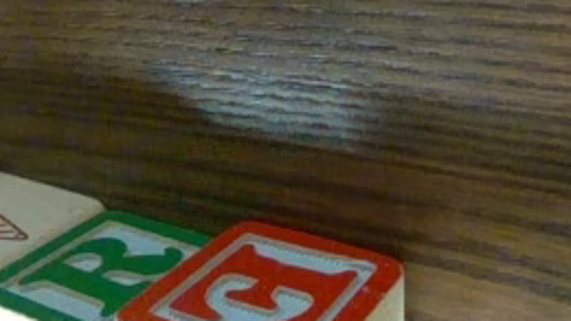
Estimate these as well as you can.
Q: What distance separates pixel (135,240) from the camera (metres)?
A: 0.122 m
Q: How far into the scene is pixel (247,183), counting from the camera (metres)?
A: 0.113 m
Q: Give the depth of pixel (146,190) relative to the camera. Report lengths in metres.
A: 0.127 m
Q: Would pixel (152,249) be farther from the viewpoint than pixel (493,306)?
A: yes
